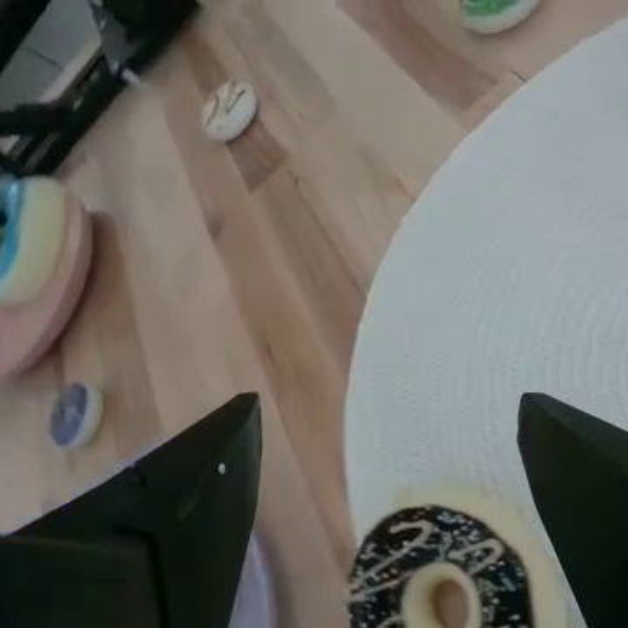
Let me know the depth of the chocolate donut seen at column 440, row 573. [cm]
=> 21 cm.
Robot, how far up or down in your own frame do you need to shift to line up with the chocolate donut seen at column 440, row 573 in cm?
=> 10 cm down.
Does aligning the hand with the chocolate donut seen at column 440, row 573 involve moving right? Answer yes or no.
=> Yes.
